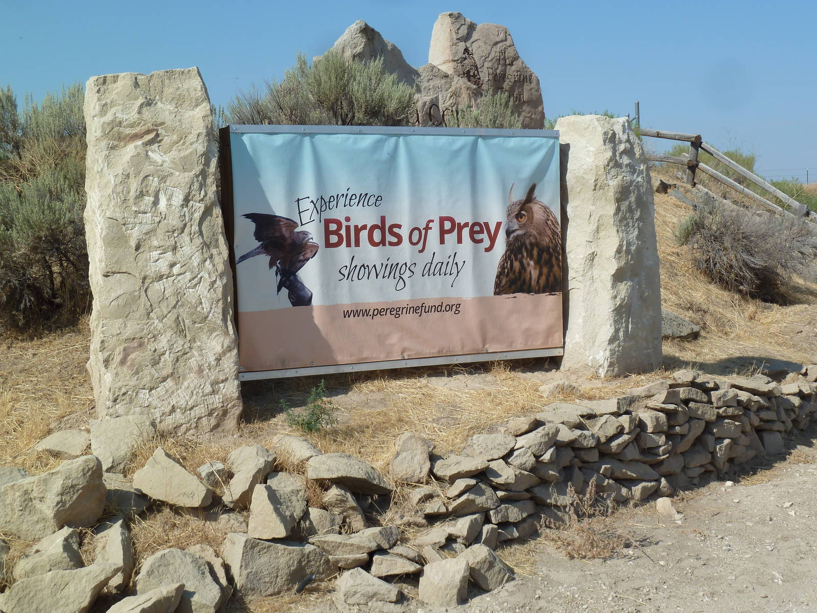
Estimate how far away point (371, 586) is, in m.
5.38
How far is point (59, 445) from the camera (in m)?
7.24
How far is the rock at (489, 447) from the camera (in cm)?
675.0
